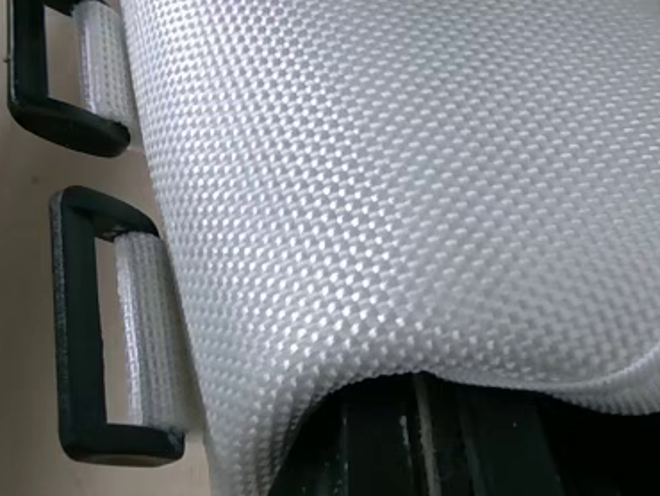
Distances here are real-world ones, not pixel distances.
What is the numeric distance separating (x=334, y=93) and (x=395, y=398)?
0.117ft

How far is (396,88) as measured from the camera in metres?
0.079

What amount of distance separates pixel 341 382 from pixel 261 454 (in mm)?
12

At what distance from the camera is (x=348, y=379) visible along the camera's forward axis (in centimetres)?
6.3

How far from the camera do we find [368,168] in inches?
2.84

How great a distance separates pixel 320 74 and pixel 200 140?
0.054ft

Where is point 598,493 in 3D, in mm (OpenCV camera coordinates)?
(24, 22, 60)

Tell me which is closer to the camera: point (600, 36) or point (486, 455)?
point (486, 455)

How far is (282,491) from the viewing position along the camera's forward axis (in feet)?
0.200

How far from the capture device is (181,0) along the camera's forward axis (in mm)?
99

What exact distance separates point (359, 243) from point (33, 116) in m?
0.064

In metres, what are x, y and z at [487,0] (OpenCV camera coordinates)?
(0.020, -0.032, 0.091)

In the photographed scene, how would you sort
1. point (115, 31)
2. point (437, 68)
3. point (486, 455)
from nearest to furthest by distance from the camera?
point (486, 455) < point (437, 68) < point (115, 31)

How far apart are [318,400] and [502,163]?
0.030 metres

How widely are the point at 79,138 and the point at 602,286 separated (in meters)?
0.083

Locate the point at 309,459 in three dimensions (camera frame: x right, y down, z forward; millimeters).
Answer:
(-2, 19, 63)

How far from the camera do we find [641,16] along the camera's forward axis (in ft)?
0.303

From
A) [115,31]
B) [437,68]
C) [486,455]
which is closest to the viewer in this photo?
[486,455]

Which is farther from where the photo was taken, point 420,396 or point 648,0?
point 648,0

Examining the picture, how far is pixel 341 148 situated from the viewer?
0.075 m

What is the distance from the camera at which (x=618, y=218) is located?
6.9 cm

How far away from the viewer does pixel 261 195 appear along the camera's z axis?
3.00 inches

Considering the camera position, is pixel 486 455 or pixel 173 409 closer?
pixel 486 455
